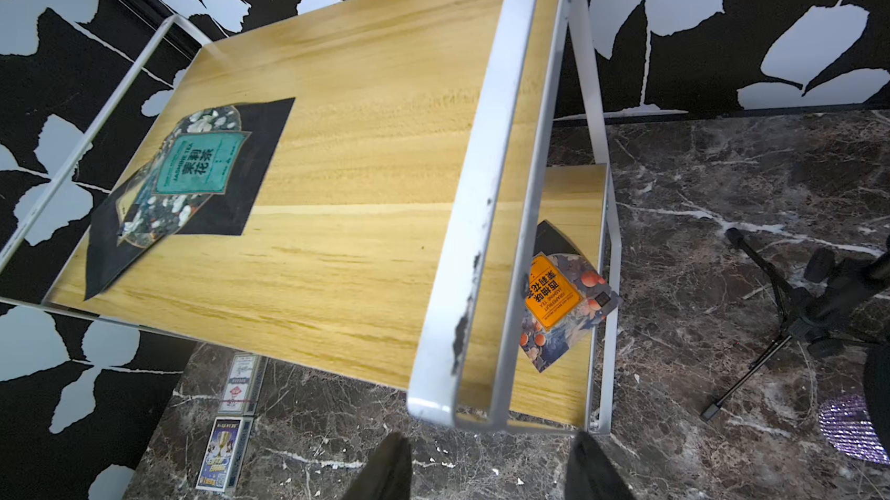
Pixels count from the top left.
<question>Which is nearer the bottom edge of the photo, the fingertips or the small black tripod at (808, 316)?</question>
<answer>The fingertips are nearer the bottom of the photo than the small black tripod at (808, 316).</answer>
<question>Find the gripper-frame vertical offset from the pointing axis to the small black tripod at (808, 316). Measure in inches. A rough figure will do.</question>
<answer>The up/down move of the end effector in its own frame that lines it up with the small black tripod at (808, 316) is 3 inches down.</answer>
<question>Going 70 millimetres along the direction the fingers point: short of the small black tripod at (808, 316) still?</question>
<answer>Yes.</answer>
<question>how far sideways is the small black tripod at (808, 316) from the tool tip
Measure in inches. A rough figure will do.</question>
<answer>Roughly 10 inches to the right for the small black tripod at (808, 316).</answer>
